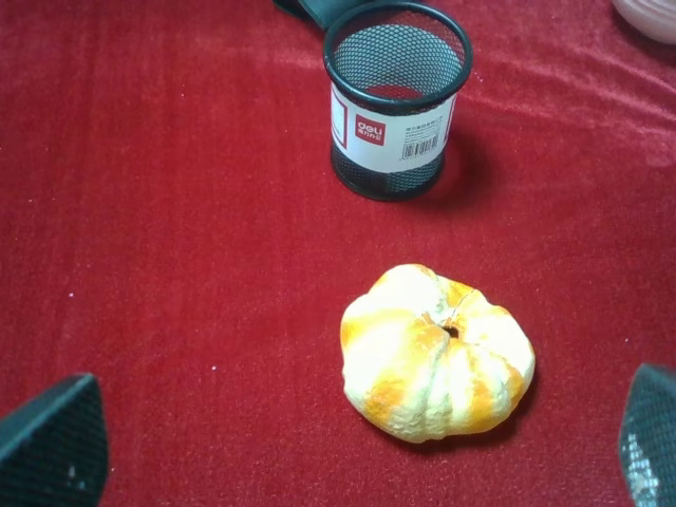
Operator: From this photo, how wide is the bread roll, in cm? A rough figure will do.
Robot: 11 centimetres
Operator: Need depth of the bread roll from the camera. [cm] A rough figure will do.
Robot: 34 centimetres
